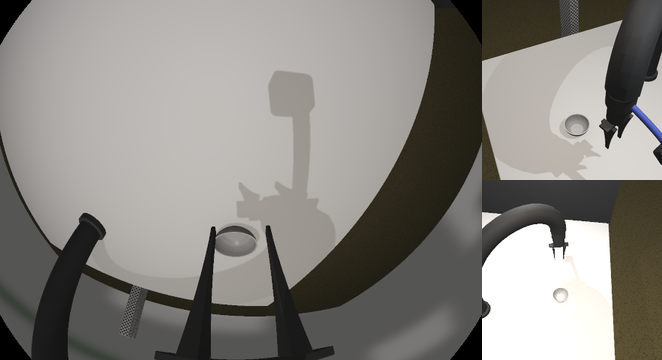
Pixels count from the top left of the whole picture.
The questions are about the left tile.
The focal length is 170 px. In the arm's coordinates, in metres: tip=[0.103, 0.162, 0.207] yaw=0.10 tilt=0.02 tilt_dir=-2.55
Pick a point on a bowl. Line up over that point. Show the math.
Bowl: pixel (235, 241)
Where the gripper would land: (240, 162)
Error right in the image ≈ -0.013 m
Error up in the image ≈ -0.181 m
Image right, in the arm's axes = (cos(yaw), sin(yaw)) = (cos(0.10), sin(0.10)) = (0.995, 0.100)
Image up, in the arm's axes = (-sin(yaw), cos(yaw)) = (-0.100, 0.995)
Move = error right × image right + error up × image up = -0.013 × (0.995, 0.100) + (-0.181) × (-0.100, 0.995) = (0.005, -0.181) m
New position = tip + move = (0.103, 0.162) + (0.005, -0.181) = (0.108, -0.019) m
Length of the move = √(0.005² + (-0.181)²) = 0.181 m
Lined up before moving (within 0.02 m)? 0.181 ≥ 0.02, so no
